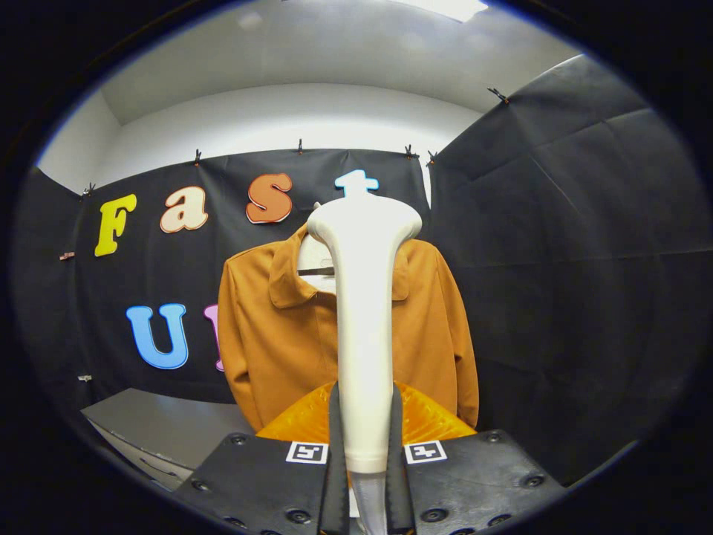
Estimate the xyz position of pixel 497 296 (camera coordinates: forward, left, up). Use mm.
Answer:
(716, -472, -109)

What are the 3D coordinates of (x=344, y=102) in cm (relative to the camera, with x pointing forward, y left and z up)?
(119.2, 8.8, 119.2)

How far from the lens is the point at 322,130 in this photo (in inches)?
43.33

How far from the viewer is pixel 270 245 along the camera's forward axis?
0.401 m

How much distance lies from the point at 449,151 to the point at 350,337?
120.2 centimetres

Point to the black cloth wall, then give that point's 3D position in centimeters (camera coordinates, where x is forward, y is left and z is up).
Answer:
(555, 261), at (49.3, -53.1, 2.7)

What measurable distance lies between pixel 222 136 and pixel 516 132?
4.287 ft

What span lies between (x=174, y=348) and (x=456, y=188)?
4.701 feet

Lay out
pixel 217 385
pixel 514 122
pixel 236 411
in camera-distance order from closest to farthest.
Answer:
1. pixel 236 411
2. pixel 514 122
3. pixel 217 385

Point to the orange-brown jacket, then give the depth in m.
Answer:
[280, 334], 0.360 m

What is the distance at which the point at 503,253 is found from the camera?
27.66 inches

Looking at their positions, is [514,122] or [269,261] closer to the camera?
[269,261]

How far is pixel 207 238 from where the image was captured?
2.754ft

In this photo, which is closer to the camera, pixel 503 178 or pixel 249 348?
pixel 249 348

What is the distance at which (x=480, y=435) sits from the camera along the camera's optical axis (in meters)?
0.058

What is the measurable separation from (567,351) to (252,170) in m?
1.356

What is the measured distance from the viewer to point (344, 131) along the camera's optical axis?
3.727 ft

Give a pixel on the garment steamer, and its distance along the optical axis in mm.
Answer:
[364, 328], 121 mm

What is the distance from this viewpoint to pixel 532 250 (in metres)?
0.575

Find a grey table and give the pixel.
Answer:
(163, 424)

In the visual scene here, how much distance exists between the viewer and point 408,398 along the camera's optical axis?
0.103 meters
